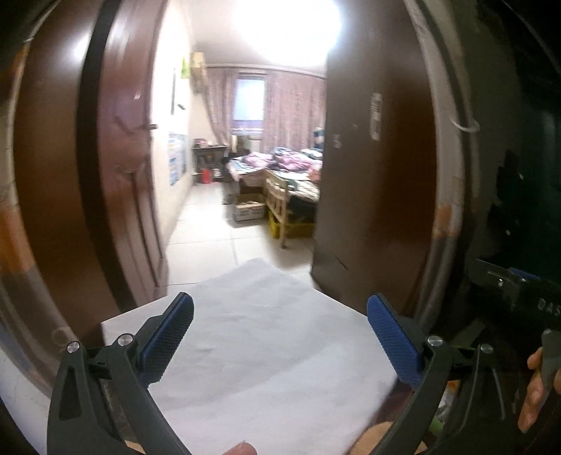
Of the two, the point at 437,253 and the point at 341,137, which is closest to the camera? It's the point at 437,253.
Would you say the point at 369,389 or the point at 315,238 is farther from the camera? The point at 315,238 is farther.
What is the distance between the camera and the point at 265,211? Depth: 84.0 inches.
I want to know how far the point at 426,228 is from the camera. The point at 426,228 sits about 15.0 inches away.
Give me the depth of the point at 427,186. Depth: 14.0 inches.
I'd like to know the distance between the point at 426,228 and the point at 437,253. It comes to 2.5 inches.
